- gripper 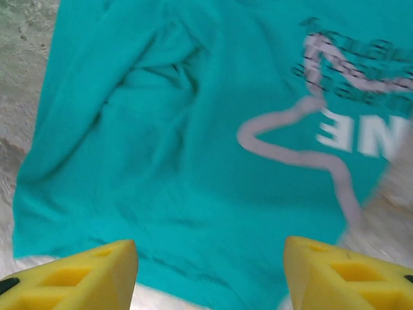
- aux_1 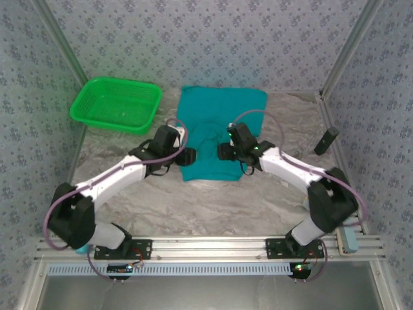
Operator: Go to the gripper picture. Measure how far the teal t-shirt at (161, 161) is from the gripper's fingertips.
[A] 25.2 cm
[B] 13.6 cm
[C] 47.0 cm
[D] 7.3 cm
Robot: B
